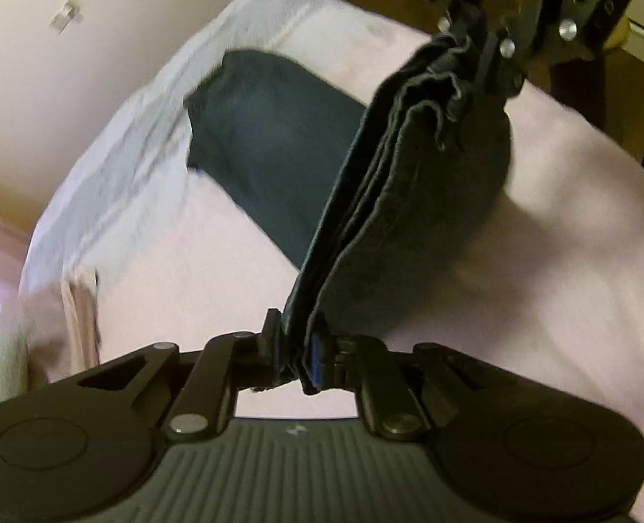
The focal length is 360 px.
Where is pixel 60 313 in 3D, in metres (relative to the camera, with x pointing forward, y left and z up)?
(0.593, 0.531, -0.112)

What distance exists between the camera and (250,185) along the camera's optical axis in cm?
52.6

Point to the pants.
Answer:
(403, 196)

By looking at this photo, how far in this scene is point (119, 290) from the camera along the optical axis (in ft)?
2.125

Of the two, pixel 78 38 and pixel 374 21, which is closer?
pixel 374 21

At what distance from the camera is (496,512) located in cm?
4.0

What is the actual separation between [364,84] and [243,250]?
307 mm

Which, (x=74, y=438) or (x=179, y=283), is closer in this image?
(x=74, y=438)

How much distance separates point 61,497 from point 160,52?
2106mm

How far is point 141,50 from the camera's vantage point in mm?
1517

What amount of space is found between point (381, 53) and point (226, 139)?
30.5 centimetres

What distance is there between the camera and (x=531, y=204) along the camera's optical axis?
1.040ft

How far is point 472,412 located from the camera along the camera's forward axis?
0.212 ft

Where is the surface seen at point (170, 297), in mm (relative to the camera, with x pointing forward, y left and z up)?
(538, 239, -58)

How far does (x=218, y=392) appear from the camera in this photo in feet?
0.245

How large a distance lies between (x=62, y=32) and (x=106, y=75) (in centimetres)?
38.2

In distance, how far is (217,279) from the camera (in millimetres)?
493
